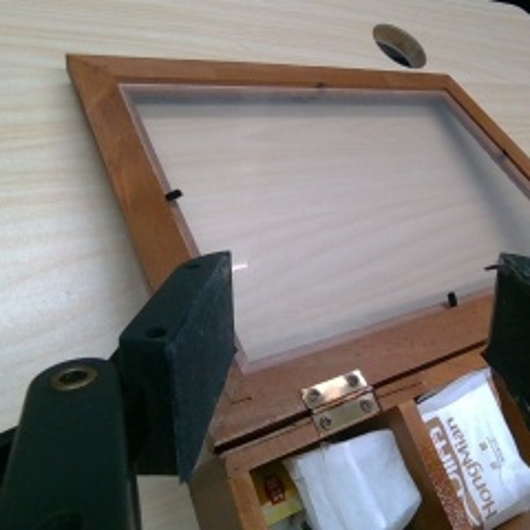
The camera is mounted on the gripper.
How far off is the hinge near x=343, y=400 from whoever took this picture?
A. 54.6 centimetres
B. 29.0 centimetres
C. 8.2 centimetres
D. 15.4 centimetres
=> D. 15.4 centimetres
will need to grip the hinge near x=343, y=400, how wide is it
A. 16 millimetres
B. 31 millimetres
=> A. 16 millimetres
